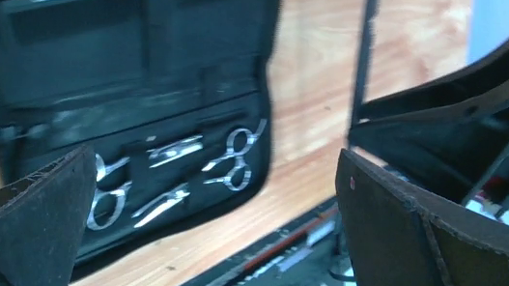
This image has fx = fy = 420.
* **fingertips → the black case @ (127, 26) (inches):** 5.7
